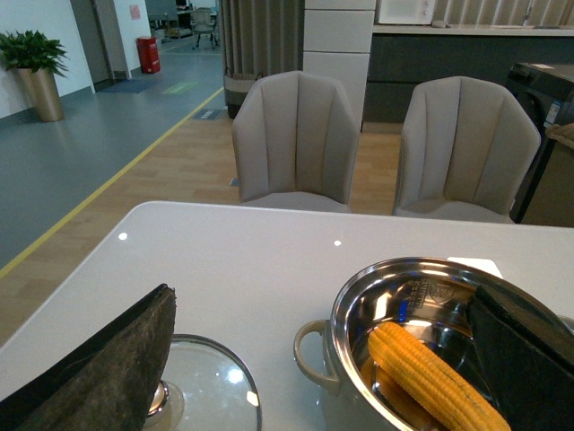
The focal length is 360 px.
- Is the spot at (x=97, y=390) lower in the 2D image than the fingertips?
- yes
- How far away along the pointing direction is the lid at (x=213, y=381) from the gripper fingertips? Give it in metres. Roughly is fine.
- about 0.22 metres
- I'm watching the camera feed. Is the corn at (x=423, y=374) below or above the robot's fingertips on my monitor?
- below
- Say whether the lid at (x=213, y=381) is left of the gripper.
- yes
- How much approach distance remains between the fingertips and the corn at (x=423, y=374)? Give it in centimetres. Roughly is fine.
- about 16 centimetres
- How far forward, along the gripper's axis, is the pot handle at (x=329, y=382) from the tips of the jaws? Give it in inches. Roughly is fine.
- about 5 inches
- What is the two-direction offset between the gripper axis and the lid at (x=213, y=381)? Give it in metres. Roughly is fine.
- 0.10 metres left; 0.34 metres down
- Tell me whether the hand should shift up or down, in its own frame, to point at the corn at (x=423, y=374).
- down
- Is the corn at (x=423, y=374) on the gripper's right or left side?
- right
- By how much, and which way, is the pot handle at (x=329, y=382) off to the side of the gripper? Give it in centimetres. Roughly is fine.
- 3 centimetres right
